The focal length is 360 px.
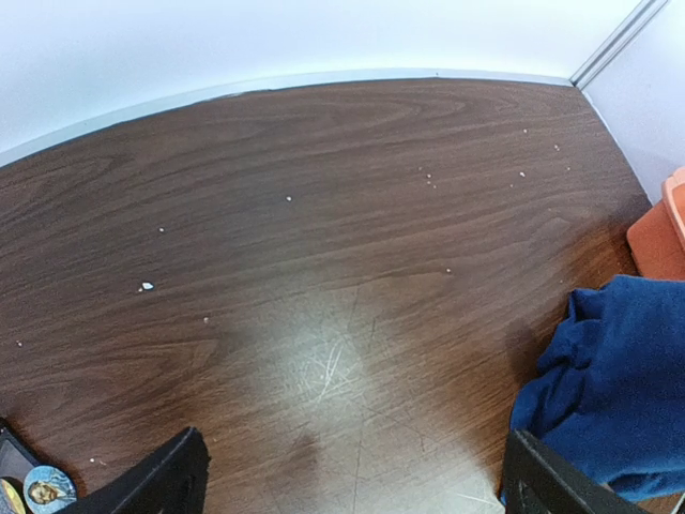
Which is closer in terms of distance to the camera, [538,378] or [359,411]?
[359,411]

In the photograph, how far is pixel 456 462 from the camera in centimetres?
26.0

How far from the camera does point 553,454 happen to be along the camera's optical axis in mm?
72

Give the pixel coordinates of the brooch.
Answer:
[48, 489]

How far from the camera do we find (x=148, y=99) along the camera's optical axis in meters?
0.303

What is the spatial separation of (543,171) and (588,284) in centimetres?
15.3

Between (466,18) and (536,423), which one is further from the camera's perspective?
(466,18)

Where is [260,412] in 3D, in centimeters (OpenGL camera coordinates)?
(-6.5, -10.4, -23.9)

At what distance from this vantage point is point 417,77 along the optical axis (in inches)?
16.05

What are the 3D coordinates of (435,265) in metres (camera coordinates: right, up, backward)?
(0.075, 0.002, -0.316)

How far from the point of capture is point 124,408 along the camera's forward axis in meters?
0.212

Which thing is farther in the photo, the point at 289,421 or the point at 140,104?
the point at 140,104

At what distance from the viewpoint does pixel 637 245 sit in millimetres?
391

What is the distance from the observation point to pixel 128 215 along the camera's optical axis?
0.853 ft

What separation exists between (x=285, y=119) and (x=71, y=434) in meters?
0.335

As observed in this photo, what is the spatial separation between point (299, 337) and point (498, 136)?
34.1cm

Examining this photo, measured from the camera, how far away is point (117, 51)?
23.9cm

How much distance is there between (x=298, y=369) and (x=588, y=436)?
9.02 inches
